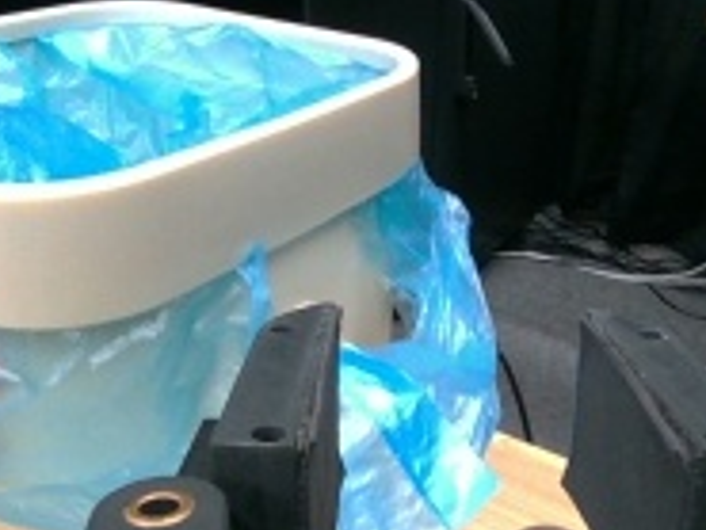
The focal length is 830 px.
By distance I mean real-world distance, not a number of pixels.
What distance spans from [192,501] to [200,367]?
0.525 feet

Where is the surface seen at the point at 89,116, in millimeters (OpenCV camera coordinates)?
(-108, -61, 352)

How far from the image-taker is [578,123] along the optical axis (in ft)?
7.139

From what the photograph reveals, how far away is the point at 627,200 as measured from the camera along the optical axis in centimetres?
213.0

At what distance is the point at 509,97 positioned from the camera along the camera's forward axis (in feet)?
6.100

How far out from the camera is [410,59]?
28.8 centimetres

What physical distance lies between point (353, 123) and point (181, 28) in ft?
0.462

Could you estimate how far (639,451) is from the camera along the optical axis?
0.081 metres

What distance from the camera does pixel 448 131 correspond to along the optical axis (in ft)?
5.444

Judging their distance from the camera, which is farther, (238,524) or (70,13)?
(70,13)

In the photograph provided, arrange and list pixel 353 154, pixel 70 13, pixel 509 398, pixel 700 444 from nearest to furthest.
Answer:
pixel 700 444 → pixel 353 154 → pixel 70 13 → pixel 509 398

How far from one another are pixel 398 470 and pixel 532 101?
1.882 m

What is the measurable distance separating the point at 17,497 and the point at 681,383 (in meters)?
0.195

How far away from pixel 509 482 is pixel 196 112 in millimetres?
320

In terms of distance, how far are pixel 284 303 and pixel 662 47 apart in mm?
1937

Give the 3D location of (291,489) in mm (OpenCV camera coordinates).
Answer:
(-5, 20, 72)

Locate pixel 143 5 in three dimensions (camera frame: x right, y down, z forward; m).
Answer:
(-0.089, -0.110, 0.365)

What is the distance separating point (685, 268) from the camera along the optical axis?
2052 millimetres

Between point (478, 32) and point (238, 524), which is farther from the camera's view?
point (478, 32)

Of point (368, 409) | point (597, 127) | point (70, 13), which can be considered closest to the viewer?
point (368, 409)

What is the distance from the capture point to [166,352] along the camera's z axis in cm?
21.7

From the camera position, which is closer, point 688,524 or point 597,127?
point 688,524

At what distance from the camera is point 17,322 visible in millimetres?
198
